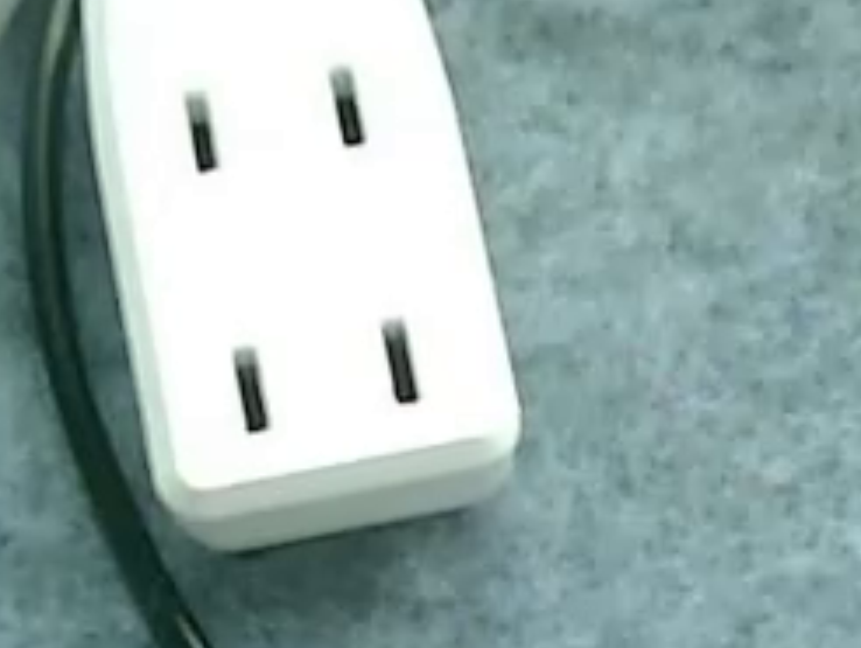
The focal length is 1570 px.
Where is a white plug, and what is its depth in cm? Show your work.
Pixel: (309, 313)
Opposite edges: (108, 243), (465, 171)
Size in pixels = √((465 − 108)² + (243 − 171)²) = 364 px
Real size ≈ 2.9 cm
Distance from the camera = focal length × real size ÷ size in pixels = 1570 × 2.9 ÷ 364 = 12.5 cm
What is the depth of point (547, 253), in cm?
14.8
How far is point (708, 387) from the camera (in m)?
0.15
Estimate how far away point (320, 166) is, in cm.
12.8
